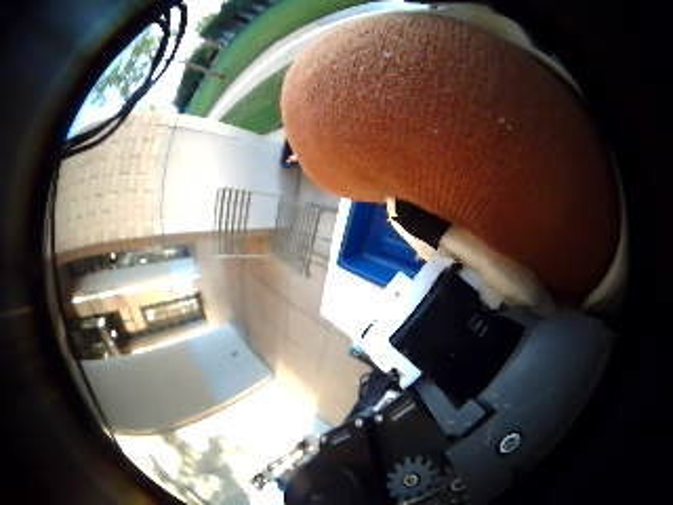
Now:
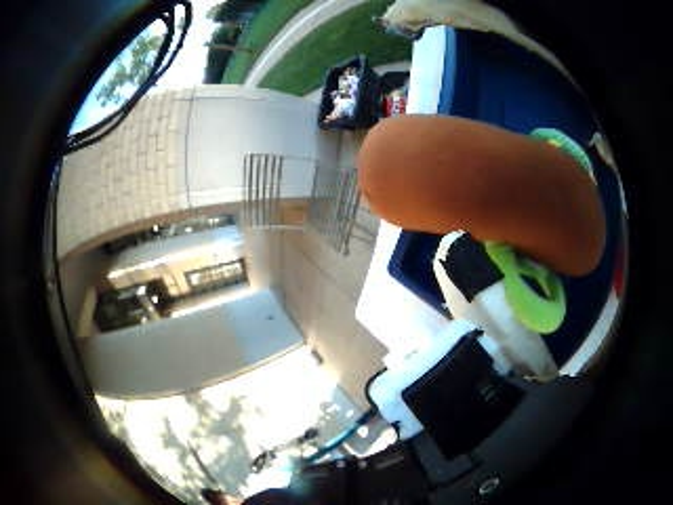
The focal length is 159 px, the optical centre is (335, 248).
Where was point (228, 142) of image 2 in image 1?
[202, 174]
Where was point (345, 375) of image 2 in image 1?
[322, 401]
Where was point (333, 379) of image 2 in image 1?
[309, 409]
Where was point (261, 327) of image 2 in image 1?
[226, 363]
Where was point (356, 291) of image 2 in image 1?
[320, 314]
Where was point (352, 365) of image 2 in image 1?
[327, 389]
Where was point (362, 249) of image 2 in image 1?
[320, 273]
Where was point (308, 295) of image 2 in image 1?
[272, 326]
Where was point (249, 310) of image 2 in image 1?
[211, 347]
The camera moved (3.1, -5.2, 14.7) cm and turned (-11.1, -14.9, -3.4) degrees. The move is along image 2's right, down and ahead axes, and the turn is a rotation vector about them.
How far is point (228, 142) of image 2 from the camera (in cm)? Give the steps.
Same point in image 1: (202, 174)
Lens distortion: too large to triangulate
Depth by eye: about 77.3 cm
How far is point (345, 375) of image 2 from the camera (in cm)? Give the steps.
Same point in image 1: (322, 401)
Lens distortion: too large to triangulate
Depth by eye: about 208.0 cm
